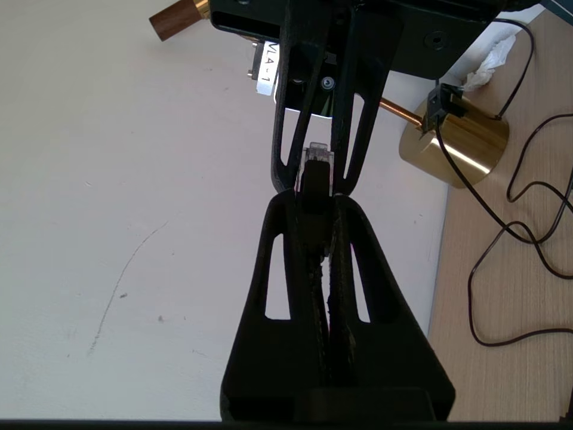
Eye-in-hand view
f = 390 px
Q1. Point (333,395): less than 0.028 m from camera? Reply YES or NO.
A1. NO

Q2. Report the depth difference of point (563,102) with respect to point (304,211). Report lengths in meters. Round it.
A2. 0.37 m

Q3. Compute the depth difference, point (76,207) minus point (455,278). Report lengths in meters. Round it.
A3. -0.09 m

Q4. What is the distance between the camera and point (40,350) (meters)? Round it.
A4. 0.38 m

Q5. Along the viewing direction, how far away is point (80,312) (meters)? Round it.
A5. 0.40 m

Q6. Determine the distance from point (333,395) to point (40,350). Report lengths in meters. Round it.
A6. 0.42 m

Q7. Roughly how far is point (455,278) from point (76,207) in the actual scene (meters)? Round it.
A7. 0.49 m

